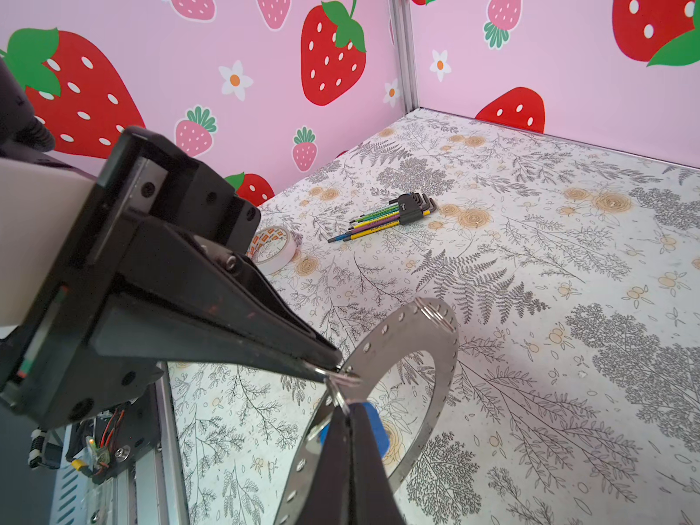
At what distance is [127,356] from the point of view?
0.100 meters

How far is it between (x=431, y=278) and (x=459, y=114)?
49.9cm

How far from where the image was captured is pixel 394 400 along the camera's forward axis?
302mm

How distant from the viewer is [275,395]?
1.121 ft

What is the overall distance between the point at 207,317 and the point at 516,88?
0.678 meters

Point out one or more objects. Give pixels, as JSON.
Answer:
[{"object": "keyring", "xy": [444, 359]}, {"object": "key", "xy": [376, 427]}]

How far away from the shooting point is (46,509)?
324 mm

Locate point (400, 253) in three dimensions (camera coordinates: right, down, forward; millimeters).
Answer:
(74, -13, 435)

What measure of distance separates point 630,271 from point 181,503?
521mm

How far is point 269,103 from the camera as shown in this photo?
622mm

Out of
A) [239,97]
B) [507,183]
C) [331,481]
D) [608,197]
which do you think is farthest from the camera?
[239,97]

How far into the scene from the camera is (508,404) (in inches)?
10.76

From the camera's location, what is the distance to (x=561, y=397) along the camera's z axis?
26.5 centimetres

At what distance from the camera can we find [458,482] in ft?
0.810

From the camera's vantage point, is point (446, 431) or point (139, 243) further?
point (446, 431)

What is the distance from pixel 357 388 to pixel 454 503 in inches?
7.75

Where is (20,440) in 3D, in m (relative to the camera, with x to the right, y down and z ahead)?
(-0.431, 0.218, 0.393)

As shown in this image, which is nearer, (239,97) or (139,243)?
(139,243)
